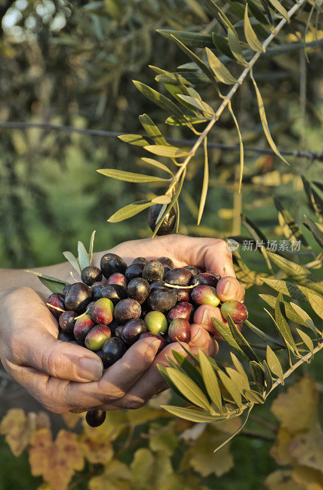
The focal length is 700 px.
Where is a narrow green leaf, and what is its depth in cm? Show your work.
Position in the image: (265, 120)
Edge pixels: (250, 70), (287, 163)
Size in the image = sqrt((287 - 250)^2 + (163 - 70)^2) = 100 px
Actual size ≈ 6.6 cm
Distance = focal length * actual size / size in the image = 700 * 6.6 / 100 = 46.2 cm
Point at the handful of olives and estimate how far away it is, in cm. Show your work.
Position in the image: (134, 306)
Edge pixels: (59, 324), (243, 304)
Size in the image = sqrt((243 - 59)^2 + (324 - 304)^2) = 185 px
Actual size ≈ 14.5 cm
Distance = focal length * actual size / size in the image = 700 * 14.5 / 185 = 54.9 cm
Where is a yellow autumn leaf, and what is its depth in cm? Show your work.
Position in the image: (297, 405)
Edge pixels: (285, 428), (311, 378)
Size in the image = sqrt((311 - 285)^2 + (428 - 378)^2) = 56 px
Actual size ≈ 5.2 cm
Distance = focal length * actual size / size in the image = 700 * 5.2 / 56 = 65.0 cm
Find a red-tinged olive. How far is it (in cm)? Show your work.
Position in the image: (102, 312)
Edge pixels: (100, 324), (105, 297)
Size in the image = sqrt((105 - 100)^2 + (324 - 297)^2) = 27 px
Actual size ≈ 2.1 cm
Distance = focal length * actual size / size in the image = 700 * 2.1 / 27 = 54.4 cm
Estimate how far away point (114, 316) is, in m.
0.55
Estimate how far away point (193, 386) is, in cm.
41.3
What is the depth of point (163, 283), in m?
0.56
